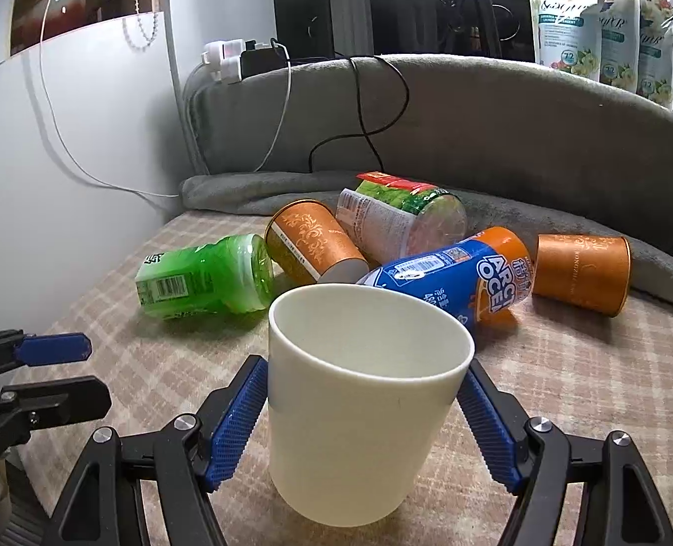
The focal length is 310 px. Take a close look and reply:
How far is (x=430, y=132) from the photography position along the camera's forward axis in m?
0.30

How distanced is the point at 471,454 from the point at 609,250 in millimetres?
189

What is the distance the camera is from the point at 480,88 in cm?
24.3

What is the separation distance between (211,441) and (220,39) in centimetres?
69.9

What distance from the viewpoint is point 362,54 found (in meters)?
0.91

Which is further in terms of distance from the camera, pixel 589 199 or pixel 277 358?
pixel 589 199

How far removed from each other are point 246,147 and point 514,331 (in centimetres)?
43.6

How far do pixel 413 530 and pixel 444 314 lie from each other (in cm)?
11.4

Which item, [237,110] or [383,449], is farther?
[237,110]

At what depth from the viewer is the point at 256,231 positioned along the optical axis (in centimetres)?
38.3

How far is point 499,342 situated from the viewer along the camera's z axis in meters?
0.20

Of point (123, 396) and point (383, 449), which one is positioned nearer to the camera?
point (383, 449)

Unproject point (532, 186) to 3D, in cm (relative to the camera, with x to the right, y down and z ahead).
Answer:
(20.6, -9.5, 27.0)

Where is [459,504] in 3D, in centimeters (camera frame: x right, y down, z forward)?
(6.2, 12.2, 11.8)

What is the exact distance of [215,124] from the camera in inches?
17.28

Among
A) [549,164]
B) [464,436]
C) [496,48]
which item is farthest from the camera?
[496,48]

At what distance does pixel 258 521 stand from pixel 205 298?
0.17 m

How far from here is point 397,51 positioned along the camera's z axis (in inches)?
35.33

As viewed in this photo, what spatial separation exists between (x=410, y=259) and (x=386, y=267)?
0.058ft

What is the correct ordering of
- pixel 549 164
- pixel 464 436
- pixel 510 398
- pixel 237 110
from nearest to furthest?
pixel 510 398, pixel 464 436, pixel 549 164, pixel 237 110

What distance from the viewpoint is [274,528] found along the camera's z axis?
120mm

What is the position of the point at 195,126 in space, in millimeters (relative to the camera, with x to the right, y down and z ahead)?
(-247, -252, 450)

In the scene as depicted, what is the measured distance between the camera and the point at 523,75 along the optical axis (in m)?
0.21
